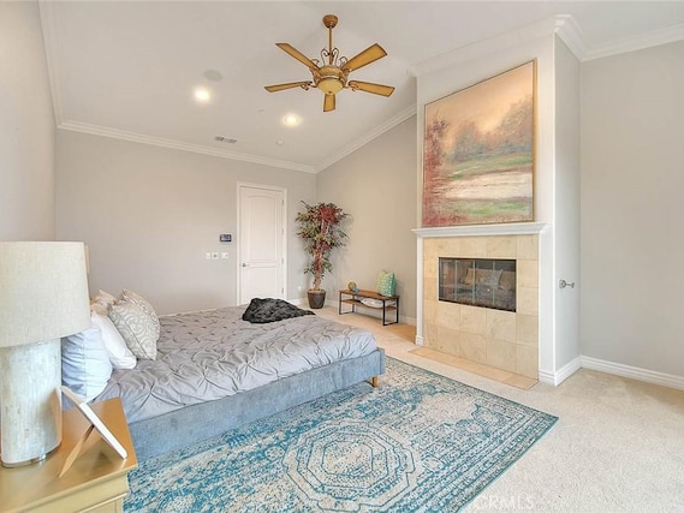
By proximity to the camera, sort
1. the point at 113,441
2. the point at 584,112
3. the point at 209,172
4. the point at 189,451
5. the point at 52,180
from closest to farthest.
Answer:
the point at 113,441
the point at 189,451
the point at 584,112
the point at 52,180
the point at 209,172

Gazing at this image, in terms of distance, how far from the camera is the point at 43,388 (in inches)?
43.1

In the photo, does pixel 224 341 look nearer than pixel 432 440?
No

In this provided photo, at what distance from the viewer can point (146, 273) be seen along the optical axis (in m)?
5.04

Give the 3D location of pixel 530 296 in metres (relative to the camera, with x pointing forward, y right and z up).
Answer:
(3.07, 1.77, -0.37)

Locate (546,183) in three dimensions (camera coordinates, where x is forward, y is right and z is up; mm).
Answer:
(2955, 1843, 660)

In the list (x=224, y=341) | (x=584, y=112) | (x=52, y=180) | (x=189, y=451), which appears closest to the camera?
(x=189, y=451)

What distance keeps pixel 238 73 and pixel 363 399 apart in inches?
152

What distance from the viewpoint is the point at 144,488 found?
170 cm

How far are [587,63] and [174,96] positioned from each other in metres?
4.70

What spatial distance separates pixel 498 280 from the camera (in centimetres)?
335

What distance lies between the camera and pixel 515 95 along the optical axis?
3.13 metres

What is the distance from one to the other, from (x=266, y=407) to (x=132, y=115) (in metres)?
4.40

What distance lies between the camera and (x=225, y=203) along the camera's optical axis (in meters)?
5.81

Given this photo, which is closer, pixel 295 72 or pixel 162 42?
pixel 162 42

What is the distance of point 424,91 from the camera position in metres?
3.92

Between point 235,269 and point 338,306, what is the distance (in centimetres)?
208

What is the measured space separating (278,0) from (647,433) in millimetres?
4539

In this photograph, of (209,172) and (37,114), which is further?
(209,172)

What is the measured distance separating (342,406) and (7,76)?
287cm

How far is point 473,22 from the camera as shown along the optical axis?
3074 mm

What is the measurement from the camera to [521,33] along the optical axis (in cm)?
305

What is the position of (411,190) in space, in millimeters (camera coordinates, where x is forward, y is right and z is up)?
(5006, 1065, 1006)
